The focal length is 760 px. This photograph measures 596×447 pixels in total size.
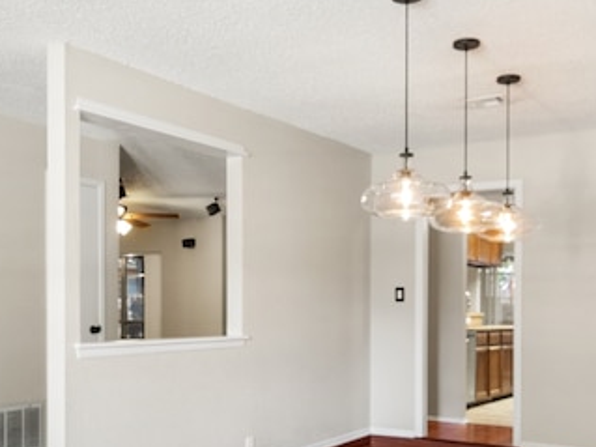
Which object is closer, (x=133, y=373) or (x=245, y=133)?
(x=133, y=373)

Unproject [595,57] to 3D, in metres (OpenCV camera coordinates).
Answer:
(1.63, -0.91, 4.46)

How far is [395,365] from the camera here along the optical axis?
6.76m

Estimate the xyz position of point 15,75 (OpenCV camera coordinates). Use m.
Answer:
(-1.67, -0.87, 4.50)

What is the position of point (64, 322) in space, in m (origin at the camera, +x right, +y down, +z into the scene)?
(-1.21, 0.51, 3.86)

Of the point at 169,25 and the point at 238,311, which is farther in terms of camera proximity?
the point at 238,311

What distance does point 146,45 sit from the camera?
4.11 metres

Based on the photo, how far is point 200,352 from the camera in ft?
15.9

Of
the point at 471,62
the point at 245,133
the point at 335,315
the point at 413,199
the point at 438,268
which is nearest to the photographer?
the point at 413,199

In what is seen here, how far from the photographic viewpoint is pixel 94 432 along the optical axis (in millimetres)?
4002

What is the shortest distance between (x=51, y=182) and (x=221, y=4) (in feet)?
4.13

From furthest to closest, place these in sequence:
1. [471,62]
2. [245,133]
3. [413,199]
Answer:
[245,133] → [471,62] → [413,199]

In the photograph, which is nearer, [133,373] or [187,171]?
[133,373]

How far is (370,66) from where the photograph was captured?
456 centimetres

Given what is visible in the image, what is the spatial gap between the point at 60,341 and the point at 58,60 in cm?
147

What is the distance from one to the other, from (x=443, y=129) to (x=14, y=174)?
329 cm

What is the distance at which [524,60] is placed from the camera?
448 centimetres

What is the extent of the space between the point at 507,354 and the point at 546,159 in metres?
3.50

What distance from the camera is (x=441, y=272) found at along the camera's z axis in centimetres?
754

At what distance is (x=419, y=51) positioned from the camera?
14.1 ft

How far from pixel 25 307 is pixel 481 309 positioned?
636 centimetres

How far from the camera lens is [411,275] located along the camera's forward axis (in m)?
6.79

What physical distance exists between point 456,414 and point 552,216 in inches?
87.4
